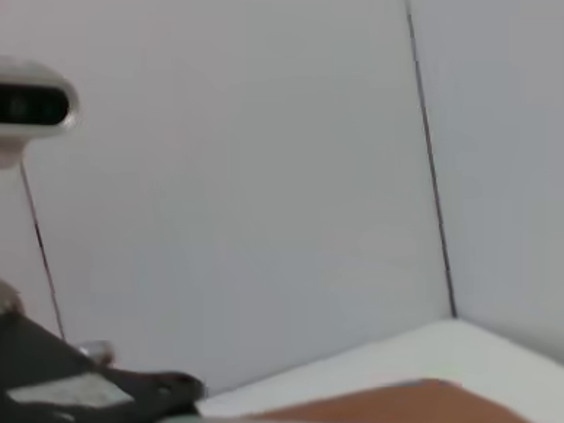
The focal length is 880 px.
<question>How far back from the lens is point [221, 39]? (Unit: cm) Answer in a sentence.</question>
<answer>Point [221, 39] appears at a camera distance of 82.9 cm.</answer>
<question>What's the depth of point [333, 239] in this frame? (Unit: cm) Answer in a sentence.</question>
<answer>Point [333, 239] sits 91.0 cm from the camera.</answer>
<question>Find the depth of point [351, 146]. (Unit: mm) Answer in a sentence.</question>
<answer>The camera sees point [351, 146] at a depth of 901 mm.</answer>
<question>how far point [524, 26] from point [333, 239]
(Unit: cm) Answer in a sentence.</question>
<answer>The direct distance between point [524, 26] and point [333, 239] works out to 28.1 cm.</answer>
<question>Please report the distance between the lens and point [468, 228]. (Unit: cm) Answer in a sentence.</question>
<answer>Point [468, 228] sits 91.7 cm from the camera.</answer>
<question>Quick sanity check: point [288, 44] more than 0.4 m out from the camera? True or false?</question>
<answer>true</answer>
